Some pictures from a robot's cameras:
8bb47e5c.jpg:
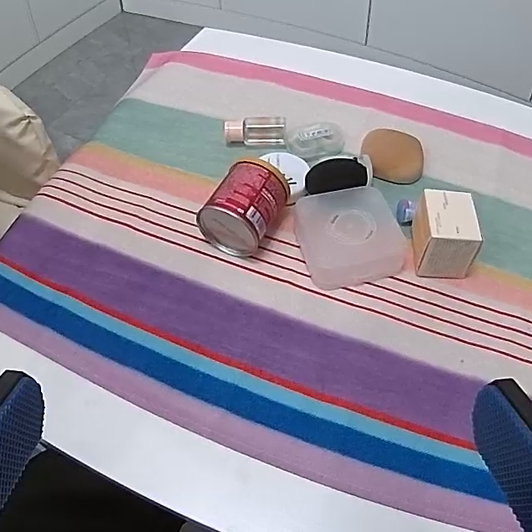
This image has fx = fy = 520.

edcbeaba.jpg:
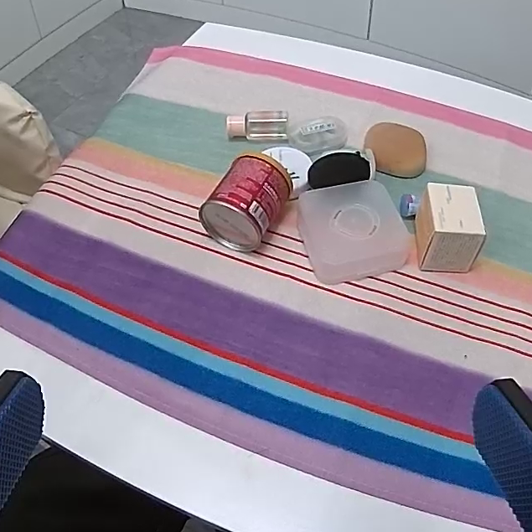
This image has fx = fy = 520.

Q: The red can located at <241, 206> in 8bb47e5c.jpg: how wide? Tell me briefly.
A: About 5.9 centimetres.
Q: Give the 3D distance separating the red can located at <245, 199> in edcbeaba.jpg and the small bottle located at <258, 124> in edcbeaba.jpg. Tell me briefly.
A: They're about 13.7 centimetres apart.
